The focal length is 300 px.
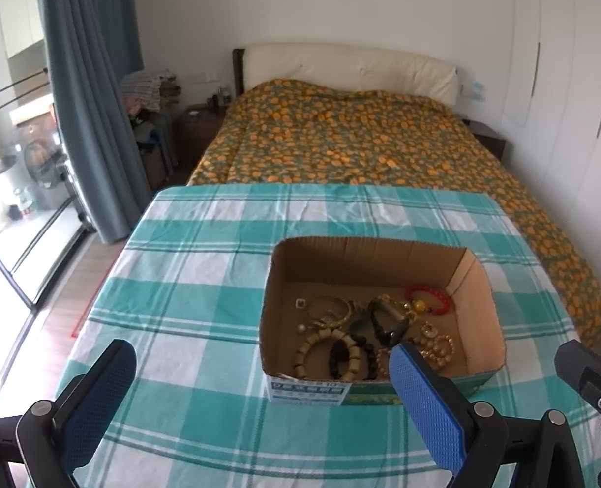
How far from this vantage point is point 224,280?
47.5cm

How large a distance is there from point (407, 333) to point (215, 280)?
0.308m

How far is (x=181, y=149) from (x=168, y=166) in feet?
0.596

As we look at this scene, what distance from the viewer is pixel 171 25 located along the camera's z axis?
1768 mm

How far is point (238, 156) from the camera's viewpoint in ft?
4.872

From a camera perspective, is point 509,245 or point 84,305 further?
point 84,305

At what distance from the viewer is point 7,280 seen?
3.475 feet

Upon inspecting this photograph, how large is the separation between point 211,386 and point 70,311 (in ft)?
4.782

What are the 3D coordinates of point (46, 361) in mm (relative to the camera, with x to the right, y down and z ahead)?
(-1224, 575, 1017)

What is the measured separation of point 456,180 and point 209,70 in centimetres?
194.3

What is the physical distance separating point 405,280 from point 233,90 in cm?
224.8

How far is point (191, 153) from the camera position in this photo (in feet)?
7.449

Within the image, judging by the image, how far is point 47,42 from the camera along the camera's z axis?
33.42 inches

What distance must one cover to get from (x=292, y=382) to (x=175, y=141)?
92.87 inches

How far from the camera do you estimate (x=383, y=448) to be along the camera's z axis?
28.5cm

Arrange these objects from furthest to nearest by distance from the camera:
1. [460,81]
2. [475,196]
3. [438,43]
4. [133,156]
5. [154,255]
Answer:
[460,81] > [438,43] > [133,156] > [475,196] > [154,255]

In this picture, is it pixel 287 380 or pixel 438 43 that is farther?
pixel 438 43

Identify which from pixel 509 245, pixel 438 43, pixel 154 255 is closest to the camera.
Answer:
pixel 154 255

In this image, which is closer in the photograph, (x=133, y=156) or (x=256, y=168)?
(x=256, y=168)

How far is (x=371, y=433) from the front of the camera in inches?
11.81

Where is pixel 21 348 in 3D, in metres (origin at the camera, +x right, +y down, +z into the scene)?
(-1.458, 0.551, 1.027)

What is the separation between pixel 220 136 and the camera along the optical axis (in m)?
1.701

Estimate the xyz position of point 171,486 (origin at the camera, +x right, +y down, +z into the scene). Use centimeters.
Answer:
(-13.2, 27.0, 23.3)
